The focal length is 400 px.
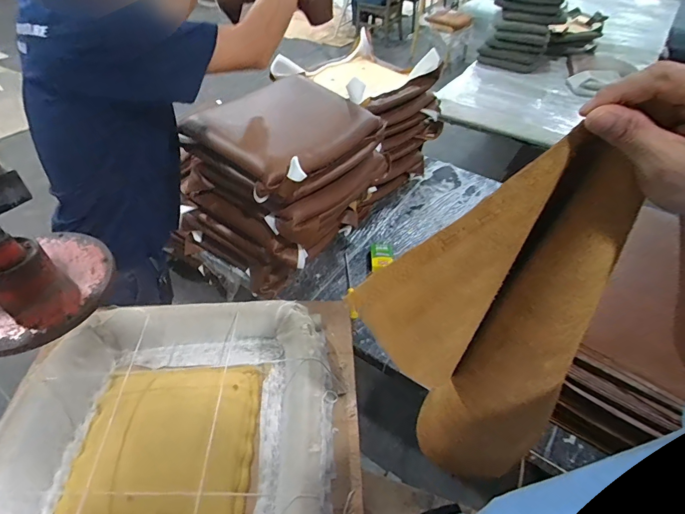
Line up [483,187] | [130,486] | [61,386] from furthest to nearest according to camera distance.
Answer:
[483,187] > [61,386] > [130,486]

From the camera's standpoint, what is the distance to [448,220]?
1604 mm

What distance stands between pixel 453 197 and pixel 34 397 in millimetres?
1522

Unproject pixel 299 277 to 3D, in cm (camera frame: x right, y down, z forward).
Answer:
(-15.0, 7.2, 136.9)

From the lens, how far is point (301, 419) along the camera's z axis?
686 mm

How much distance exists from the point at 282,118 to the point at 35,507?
1116 mm

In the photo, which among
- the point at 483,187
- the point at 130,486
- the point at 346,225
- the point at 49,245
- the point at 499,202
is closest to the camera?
the point at 499,202

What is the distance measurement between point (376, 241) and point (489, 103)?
1.528 metres

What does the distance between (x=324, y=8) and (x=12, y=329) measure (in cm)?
96.0

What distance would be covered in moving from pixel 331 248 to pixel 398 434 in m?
0.930

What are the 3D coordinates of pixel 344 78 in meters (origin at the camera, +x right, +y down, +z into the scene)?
(0.007, -0.664, 1.471)

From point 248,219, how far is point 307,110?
40.6cm

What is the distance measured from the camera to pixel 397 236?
152.4 centimetres

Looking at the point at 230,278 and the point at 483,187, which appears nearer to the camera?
the point at 230,278

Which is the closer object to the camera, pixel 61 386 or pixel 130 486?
pixel 130 486

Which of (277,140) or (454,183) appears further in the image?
(454,183)

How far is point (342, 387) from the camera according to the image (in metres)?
0.782

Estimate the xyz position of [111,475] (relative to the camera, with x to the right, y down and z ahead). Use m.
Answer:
(-0.369, 0.349, 0.631)

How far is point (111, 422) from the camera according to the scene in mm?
688

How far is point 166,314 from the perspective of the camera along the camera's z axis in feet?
2.738

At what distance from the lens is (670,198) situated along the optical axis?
11.30 inches

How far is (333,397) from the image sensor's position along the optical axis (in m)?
0.757

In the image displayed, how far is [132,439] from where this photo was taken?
0.667 metres
